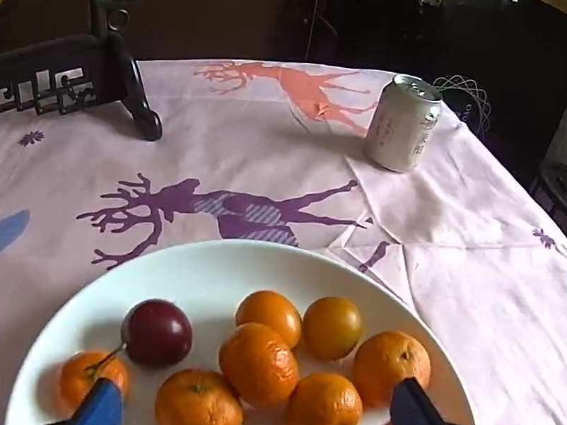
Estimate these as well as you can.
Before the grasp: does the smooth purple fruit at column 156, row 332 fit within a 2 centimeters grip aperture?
no
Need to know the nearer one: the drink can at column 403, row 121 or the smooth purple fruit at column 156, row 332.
smooth purple fruit
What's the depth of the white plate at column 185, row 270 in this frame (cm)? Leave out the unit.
26.9
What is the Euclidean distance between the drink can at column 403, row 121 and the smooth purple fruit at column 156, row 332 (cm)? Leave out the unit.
31.0
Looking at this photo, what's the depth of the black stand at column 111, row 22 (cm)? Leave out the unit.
36.3
